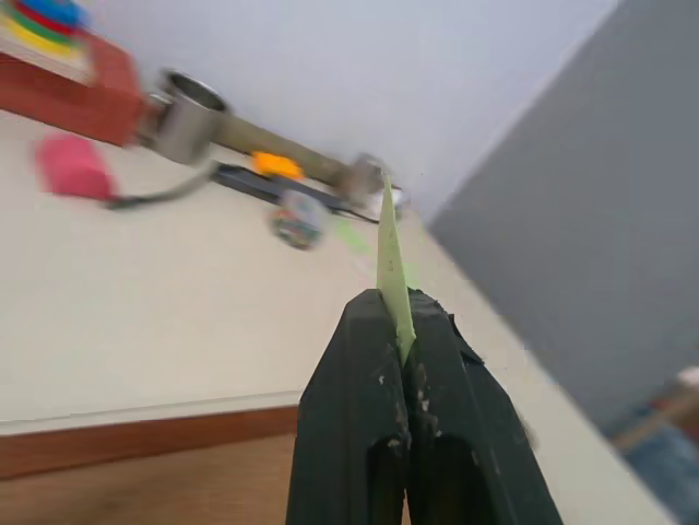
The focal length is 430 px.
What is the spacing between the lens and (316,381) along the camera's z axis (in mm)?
67

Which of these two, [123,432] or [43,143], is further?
[43,143]

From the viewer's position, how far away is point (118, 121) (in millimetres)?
411

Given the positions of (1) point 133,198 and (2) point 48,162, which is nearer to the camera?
(2) point 48,162

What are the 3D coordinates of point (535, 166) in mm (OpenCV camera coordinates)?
(381, -201, 876)

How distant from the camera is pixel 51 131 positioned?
380mm

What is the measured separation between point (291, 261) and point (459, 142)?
57.1 centimetres

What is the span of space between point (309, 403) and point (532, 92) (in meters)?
0.996

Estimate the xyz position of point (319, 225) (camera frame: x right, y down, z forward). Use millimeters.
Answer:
(-35, -45, 503)

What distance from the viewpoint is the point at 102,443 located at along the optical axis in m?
0.199

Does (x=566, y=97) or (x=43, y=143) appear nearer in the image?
(x=43, y=143)

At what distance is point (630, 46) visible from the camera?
807 millimetres

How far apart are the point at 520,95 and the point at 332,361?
967 mm

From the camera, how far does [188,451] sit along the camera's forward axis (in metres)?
0.223

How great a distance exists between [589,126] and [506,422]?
0.934 m

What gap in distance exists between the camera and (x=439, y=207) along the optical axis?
3.303ft

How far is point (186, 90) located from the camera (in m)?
0.467
